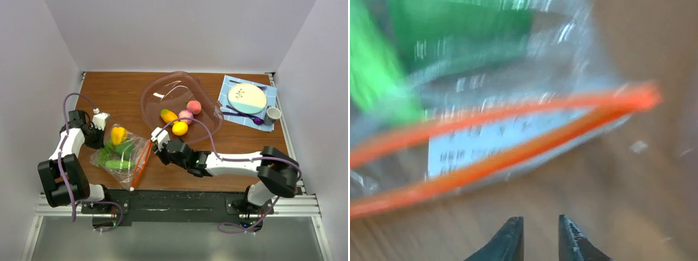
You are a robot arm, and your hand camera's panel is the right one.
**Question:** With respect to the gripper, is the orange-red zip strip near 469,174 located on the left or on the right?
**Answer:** Left

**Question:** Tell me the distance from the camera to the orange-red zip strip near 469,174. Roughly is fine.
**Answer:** 9 in

